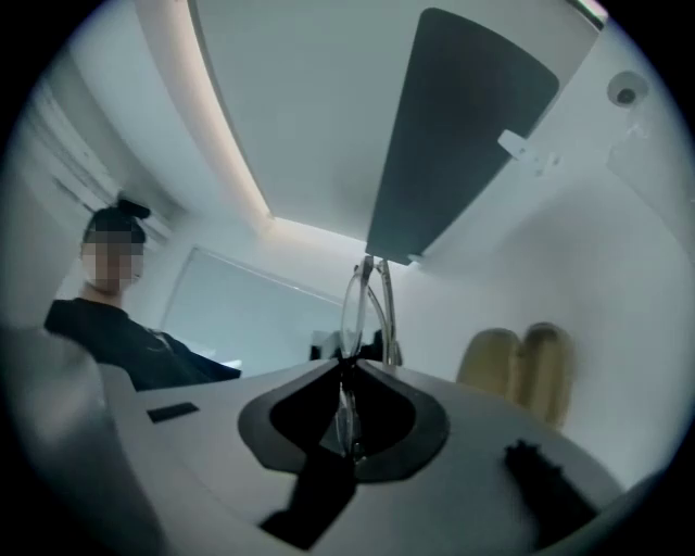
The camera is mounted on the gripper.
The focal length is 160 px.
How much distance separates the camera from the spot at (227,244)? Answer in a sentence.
The camera is separated from the spot at (227,244) by 1052 mm.

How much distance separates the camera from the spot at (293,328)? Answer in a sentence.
The camera is separated from the spot at (293,328) by 935 mm.

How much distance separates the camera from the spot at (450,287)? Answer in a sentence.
The camera is separated from the spot at (450,287) by 392 mm.

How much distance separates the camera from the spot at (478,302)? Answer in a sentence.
The camera is separated from the spot at (478,302) by 271 mm.

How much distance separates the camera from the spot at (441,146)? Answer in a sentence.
The camera is separated from the spot at (441,146) by 249 mm.

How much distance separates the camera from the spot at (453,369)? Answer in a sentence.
The camera is separated from the spot at (453,369) by 275 mm.

